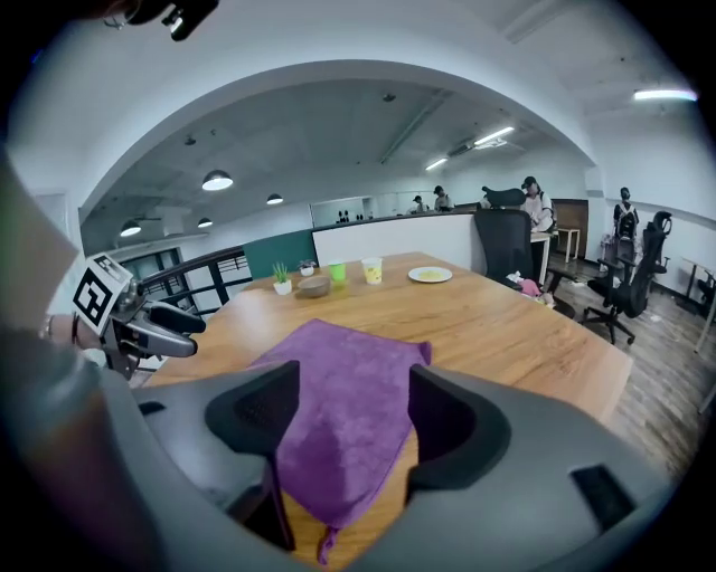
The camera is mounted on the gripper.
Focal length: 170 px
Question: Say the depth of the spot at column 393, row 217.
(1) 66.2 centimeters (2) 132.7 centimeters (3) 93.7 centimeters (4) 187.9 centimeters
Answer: 3

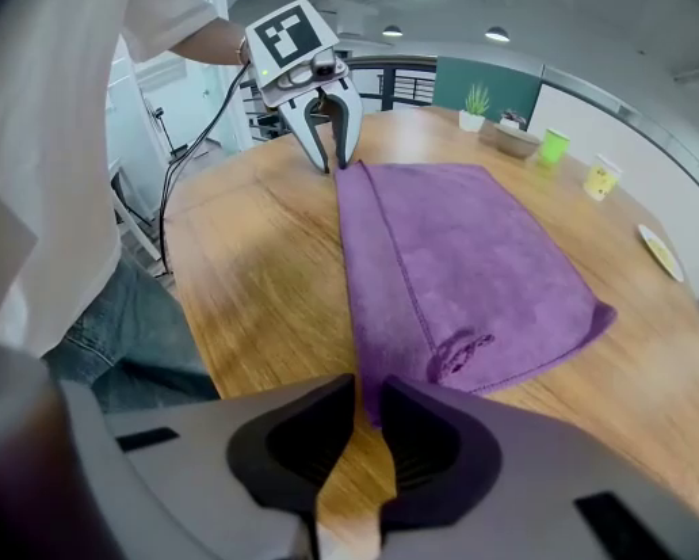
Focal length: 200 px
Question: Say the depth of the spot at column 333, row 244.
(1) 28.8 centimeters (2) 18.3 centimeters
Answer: 2

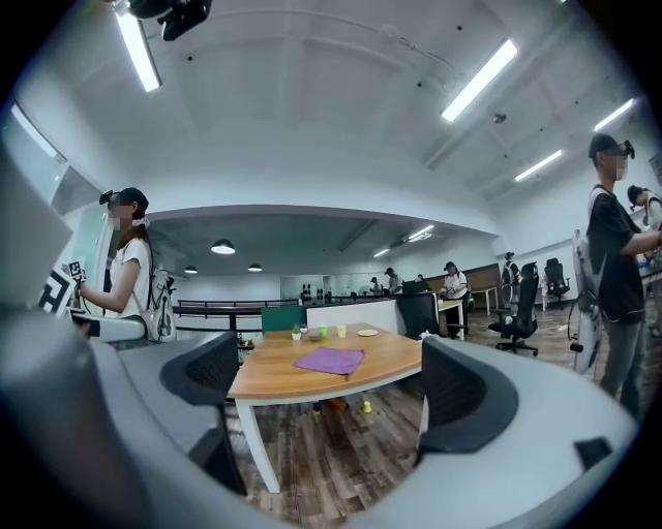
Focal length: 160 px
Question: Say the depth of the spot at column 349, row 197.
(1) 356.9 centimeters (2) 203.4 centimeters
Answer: 2

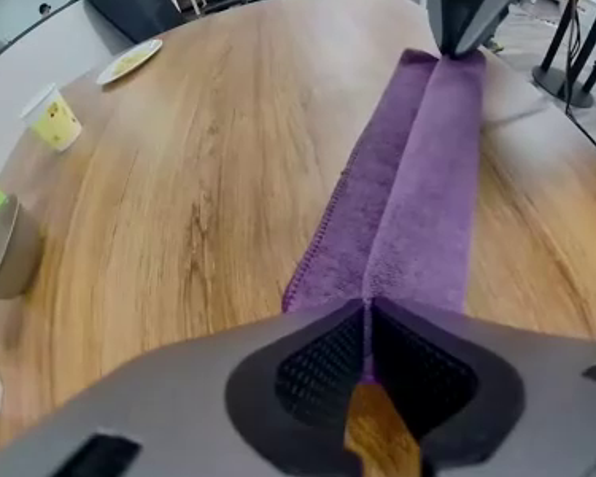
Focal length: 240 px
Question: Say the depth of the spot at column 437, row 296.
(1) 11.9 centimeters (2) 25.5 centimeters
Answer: 1

